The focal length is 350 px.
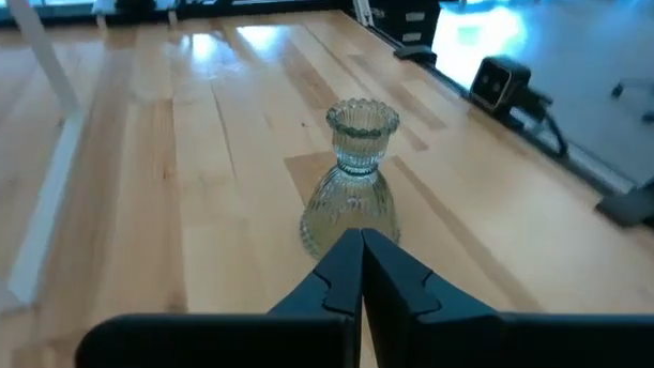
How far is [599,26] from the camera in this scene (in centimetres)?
359.9

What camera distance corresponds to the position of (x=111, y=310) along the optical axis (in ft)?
0.652

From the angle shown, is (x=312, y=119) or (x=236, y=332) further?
(x=312, y=119)

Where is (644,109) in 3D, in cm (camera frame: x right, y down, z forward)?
(214.9, -50.3, 230.0)

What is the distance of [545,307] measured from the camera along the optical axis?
210mm

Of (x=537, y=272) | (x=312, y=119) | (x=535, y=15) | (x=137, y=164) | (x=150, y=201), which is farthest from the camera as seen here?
(x=535, y=15)

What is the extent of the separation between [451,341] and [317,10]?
29.54 inches

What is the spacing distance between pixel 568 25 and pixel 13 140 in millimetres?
4748

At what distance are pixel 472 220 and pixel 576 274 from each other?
0.074 meters

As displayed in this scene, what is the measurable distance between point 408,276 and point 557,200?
0.902ft

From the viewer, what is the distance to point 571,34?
11.409 feet

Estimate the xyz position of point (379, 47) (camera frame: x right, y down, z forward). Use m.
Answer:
(0.082, -0.213, 0.541)

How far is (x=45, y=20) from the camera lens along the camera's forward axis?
556mm

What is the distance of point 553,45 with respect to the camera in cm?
321.6

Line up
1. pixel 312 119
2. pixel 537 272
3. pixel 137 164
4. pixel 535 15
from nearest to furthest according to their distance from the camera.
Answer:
1. pixel 537 272
2. pixel 137 164
3. pixel 312 119
4. pixel 535 15

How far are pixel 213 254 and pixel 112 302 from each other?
0.062 metres

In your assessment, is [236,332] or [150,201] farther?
[150,201]

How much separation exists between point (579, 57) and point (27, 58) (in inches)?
149.17

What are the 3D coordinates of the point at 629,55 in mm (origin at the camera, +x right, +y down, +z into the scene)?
(2701, -1150, 3040)

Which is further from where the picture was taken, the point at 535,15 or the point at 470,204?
the point at 535,15

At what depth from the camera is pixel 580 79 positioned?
264.5cm

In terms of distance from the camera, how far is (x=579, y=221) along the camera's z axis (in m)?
0.267

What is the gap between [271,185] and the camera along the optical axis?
28.7cm
